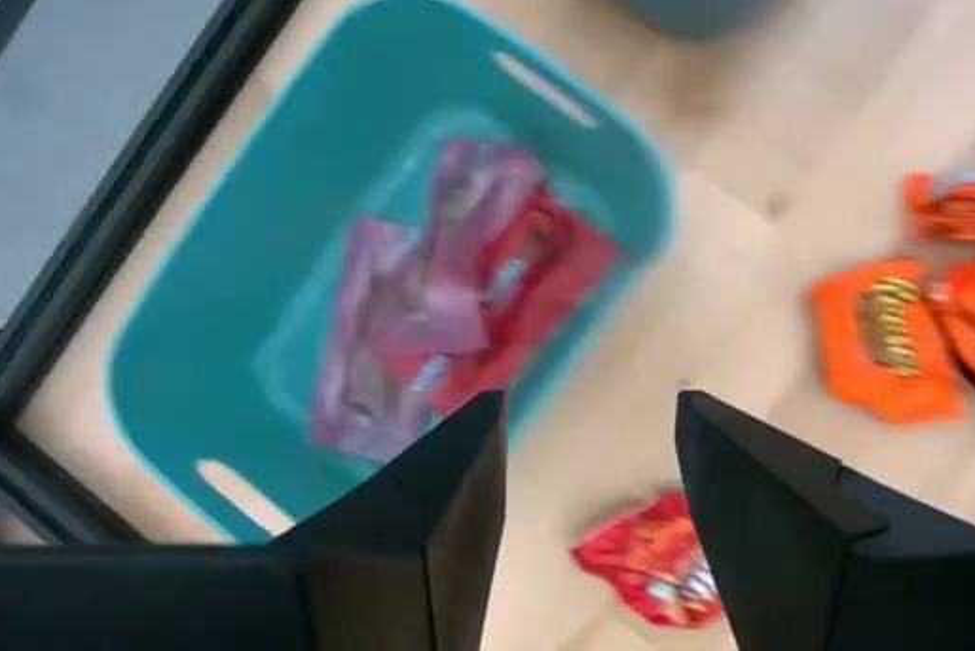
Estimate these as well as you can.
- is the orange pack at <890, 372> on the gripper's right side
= Yes.
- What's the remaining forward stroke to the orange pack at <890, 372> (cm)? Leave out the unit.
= 14.0
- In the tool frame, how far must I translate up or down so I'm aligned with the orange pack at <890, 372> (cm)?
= down: 5.6
